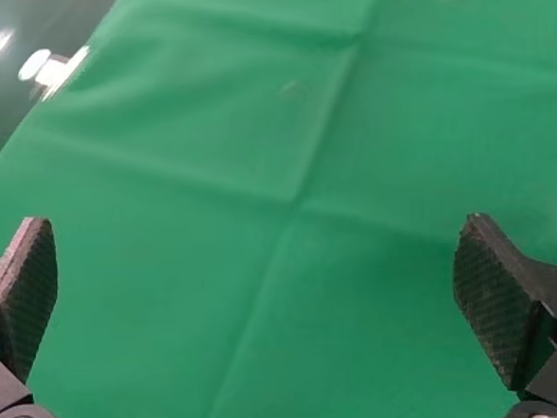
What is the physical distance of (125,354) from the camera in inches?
19.91

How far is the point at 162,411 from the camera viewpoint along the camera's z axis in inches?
18.95

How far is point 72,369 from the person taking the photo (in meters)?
0.493

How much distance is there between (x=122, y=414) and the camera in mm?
477
